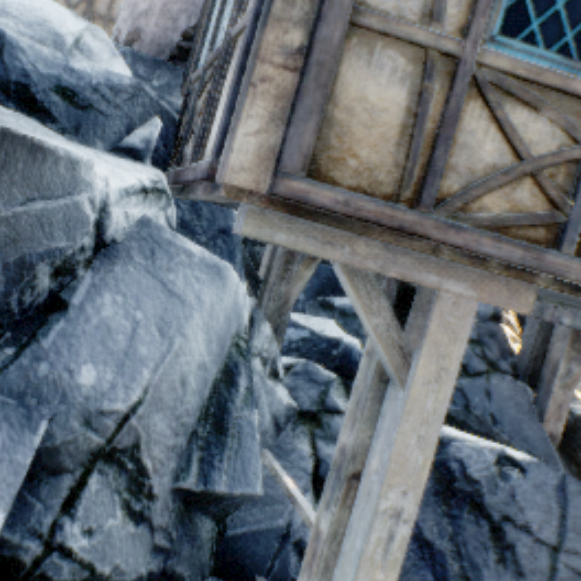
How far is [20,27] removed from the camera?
5466 millimetres

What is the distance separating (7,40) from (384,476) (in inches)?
155

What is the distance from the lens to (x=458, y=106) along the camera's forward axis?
394 cm

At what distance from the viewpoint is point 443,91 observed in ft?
12.9

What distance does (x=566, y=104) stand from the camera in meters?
4.15

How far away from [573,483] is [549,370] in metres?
2.03

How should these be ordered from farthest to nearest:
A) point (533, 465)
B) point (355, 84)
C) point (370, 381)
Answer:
point (533, 465) → point (370, 381) → point (355, 84)

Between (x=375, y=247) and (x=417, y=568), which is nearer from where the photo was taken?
(x=375, y=247)

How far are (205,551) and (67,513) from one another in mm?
2145

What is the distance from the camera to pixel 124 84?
5526 millimetres

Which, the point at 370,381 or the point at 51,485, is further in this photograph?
the point at 370,381

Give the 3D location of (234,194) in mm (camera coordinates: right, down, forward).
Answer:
(-326, -529, 3806)

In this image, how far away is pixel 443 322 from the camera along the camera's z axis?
4297 millimetres

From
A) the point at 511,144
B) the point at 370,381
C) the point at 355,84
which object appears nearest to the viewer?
the point at 355,84

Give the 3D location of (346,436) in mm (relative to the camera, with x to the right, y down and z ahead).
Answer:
(324, 952, 4893)

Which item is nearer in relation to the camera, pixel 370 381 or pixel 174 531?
pixel 370 381

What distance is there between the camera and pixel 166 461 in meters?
4.76

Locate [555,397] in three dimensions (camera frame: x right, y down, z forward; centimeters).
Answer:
(277, 111, 839)

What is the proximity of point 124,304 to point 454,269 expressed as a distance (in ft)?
6.68

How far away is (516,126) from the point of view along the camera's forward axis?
4.09 m

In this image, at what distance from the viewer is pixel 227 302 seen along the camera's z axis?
215 inches

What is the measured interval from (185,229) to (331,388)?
2.64 meters

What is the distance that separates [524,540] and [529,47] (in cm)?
418
